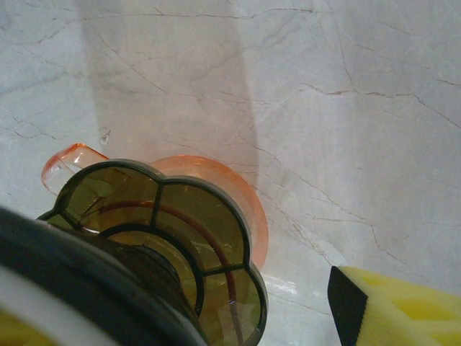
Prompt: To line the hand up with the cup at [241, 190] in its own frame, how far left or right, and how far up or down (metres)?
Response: It's 0.008 metres right and 0.022 metres down in the gripper's frame.

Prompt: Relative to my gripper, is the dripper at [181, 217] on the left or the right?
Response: It's left for the dripper at [181, 217].

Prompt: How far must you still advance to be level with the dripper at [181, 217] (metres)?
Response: Estimated 0.017 metres.

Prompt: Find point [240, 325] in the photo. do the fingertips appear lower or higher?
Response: The fingertips are higher in the photo.

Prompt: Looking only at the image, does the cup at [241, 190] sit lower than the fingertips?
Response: No.

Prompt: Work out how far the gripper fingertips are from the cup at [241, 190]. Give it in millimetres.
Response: Around 101 millimetres to the cup at [241, 190].

